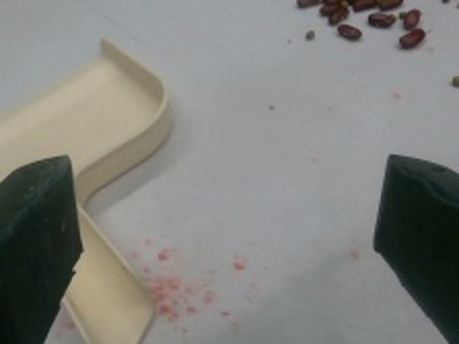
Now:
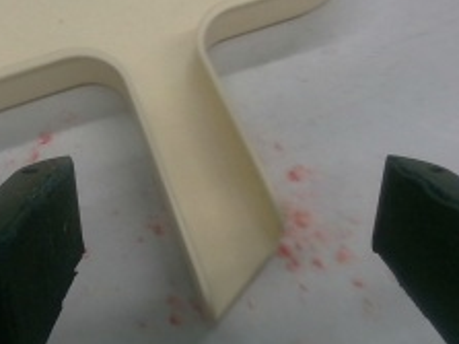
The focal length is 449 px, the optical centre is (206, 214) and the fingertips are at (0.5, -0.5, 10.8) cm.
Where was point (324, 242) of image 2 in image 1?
[193, 293]
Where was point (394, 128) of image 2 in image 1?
[229, 203]
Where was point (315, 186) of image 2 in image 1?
[179, 258]
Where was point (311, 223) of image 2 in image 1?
[181, 284]
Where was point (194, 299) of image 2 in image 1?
out of view
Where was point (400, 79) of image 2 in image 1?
[226, 171]
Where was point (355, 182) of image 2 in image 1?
[208, 246]
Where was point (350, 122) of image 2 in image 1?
[197, 209]
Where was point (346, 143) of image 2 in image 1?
[196, 223]
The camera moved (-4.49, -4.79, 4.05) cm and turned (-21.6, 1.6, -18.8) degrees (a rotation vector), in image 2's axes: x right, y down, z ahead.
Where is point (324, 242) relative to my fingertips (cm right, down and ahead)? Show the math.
Match in image 1: (193, 293)
Lens distortion: small
Corrected for the turn = (193, 293) rotated by (21.6, -1.6, 18.8) degrees = (183, 114)
Shift in x = 183 − 324 = -141 px
Pixels from centre = 183 − 206 = -23 px
Depth = (focal length × move right − pixels from centre × move ahead) ÷ shift = (449 × (-4.49) − (-23) × 4.05) ÷ (-141) = (-2016.01 − (-93.15)) ÷ (-141) = -1922.86 ÷ (-141) = 13.6 cm
Right of the camera = (x − centre x) × depth ÷ focal length = (324 − 206) × 13.6 ÷ 449 = 3.6 cm
Down from the camera = (y − centre y) × depth ÷ focal length = (242 − 214) × 13.6 ÷ 449 = 0.8 cm
Offset = (right, down, depth) − fingertips = (3.6, 0.8, 13.6) − (0.5, -0.5, 10.8) = (3.1, 1.3, 2.8) cm
Is that point where the fingertips would close? no
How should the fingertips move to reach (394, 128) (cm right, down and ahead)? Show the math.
Match in image 1: (229, 203)
Lens distortion: small
Corrected for the turn = (229, 203) rotated by (21.6, -1.6, 18.8) degrees = (250, 34)
Shift in x = 250 − 394 = -144 px
Pixels from centre = 250 − 206 = 44 px
Depth = (focal length × move right − pixels from centre × move ahead) ÷ shift = (449 × (-4.49) − 44 × 4.05) ÷ (-144) = (-2016.01 − 178.2) ÷ (-144) = -2194.21 ÷ (-144) = 15.2 cm
Right of the camera = (x − centre x) × depth ÷ focal length = (394 − 206) × 15.2 ÷ 449 = 6.4 cm
Down from the camera = (y − centre y) × depth ÷ focal length = (128 − 214) × 15.2 ÷ 449 = -2.9 cm
Offset = (right, down, depth) − fingertips = (6.4, -2.9, 15.2) − (0.5, -0.5, 10.8) = (5.9, -2.4, 4.4) cm
Is that point where the fingertips would close? no
